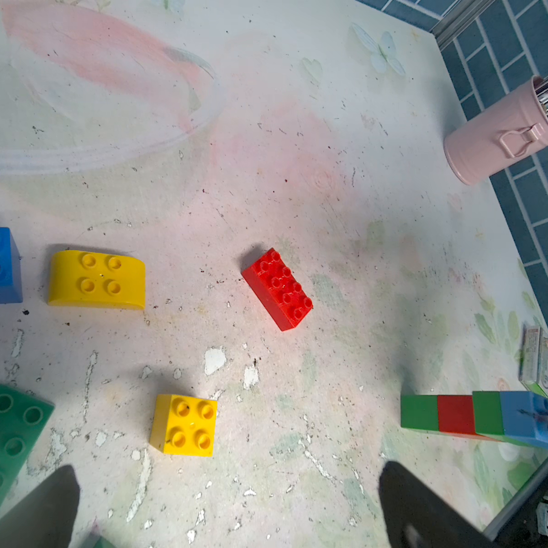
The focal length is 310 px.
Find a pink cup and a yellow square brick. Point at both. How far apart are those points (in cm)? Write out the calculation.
Pink cup: pixel (510, 130), depth ≈ 44.8 cm
Yellow square brick: pixel (185, 417), depth ≈ 18.8 cm
Difference across the image ≈ 52.7 cm
Depth difference = 44.8 − 18.8 = 26.0 cm
Straight-line distance = √(difference across the image² + depth difference²) = √(52.7² + 26.0²) = 58.8 cm
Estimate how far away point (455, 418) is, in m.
0.279
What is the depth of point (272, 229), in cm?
30.6
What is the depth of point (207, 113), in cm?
30.6
